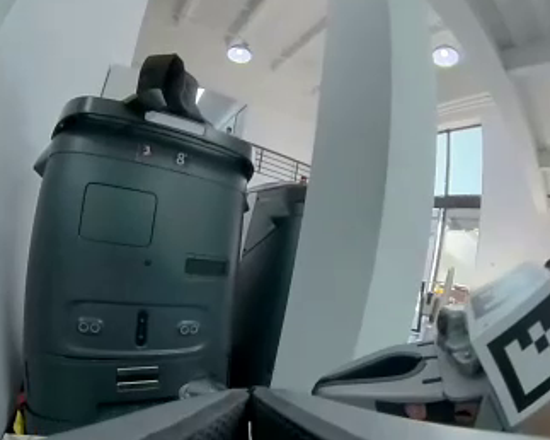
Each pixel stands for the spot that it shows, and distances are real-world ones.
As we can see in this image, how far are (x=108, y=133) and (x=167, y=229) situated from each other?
0.248 m

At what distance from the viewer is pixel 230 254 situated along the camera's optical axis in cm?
66.7

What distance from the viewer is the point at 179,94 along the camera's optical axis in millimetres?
618

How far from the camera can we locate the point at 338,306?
496 mm

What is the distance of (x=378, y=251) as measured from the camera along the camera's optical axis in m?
0.453

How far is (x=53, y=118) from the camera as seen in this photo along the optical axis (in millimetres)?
736

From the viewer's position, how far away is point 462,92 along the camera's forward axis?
4.914 meters

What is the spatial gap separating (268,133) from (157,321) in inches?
252.31

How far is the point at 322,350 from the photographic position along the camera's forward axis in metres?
0.495

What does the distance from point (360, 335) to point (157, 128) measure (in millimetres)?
579

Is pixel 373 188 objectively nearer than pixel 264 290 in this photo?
Yes

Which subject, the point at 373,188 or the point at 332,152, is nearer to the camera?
the point at 373,188

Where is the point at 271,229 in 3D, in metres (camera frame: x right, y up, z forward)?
(-0.013, -0.034, 0.965)

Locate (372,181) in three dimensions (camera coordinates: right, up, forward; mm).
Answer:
(188, 78, 495)

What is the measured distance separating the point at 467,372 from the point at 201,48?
6.369 metres

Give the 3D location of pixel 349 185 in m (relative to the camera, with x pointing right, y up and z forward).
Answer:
(0.158, 0.076, 0.544)

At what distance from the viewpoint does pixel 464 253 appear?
513.2 centimetres

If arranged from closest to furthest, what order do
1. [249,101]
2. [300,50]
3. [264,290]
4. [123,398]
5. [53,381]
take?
[53,381], [123,398], [264,290], [300,50], [249,101]

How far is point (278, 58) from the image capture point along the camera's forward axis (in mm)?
5589

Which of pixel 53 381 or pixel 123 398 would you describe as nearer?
pixel 53 381

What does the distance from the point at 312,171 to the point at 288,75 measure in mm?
6314

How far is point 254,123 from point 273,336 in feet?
19.818

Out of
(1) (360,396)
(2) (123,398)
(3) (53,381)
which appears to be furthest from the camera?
(2) (123,398)
